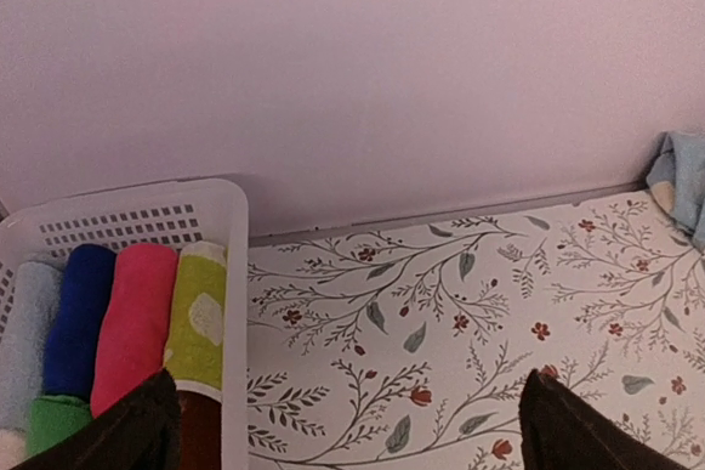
For alignment with the green roll located at (58, 415), how much vertical motion in the tool frame does the gripper need? 13.6 cm down in the tool frame.
Say which of the pink roll located at (135, 329) and the white basket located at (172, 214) is closer to the gripper's fingertips. Nearer: the pink roll
In this image, how far are the gripper's fingertips from the dark blue roll located at (86, 287)? 29.1 cm in a straight line.
